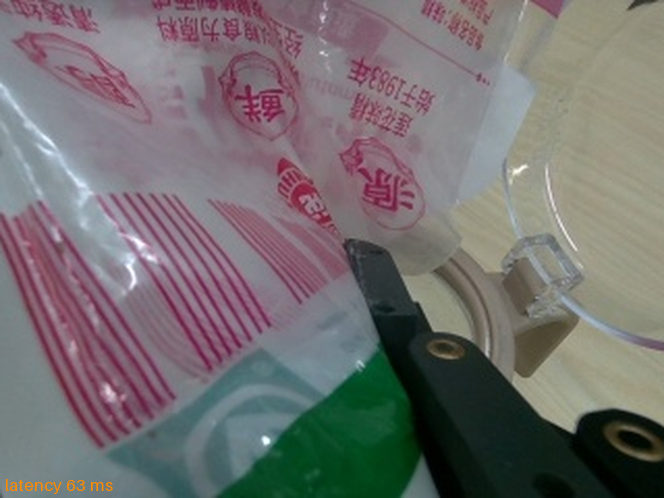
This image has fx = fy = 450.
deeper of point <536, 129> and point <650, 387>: point <536, 129>
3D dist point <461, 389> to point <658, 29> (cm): 45.7
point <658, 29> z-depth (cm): 38.7
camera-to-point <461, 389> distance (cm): 6.2
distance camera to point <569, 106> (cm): 33.0
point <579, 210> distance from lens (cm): 27.4
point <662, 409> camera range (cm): 20.8
